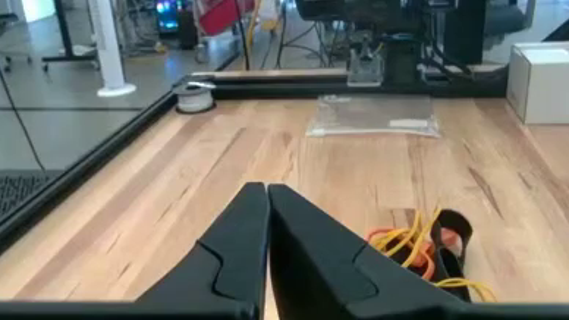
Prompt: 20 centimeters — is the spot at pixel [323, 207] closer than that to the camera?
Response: no

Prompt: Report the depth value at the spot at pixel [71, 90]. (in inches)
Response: I'd say 147 inches.

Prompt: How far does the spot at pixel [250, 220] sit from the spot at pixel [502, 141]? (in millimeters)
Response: Looks like 559 millimeters.

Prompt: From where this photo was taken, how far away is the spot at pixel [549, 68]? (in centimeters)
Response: Maybe 59 centimeters.

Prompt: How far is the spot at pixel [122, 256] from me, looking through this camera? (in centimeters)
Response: About 40 centimeters from the camera.

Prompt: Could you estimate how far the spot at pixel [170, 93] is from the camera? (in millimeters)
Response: The spot at pixel [170, 93] sits about 769 millimeters away.

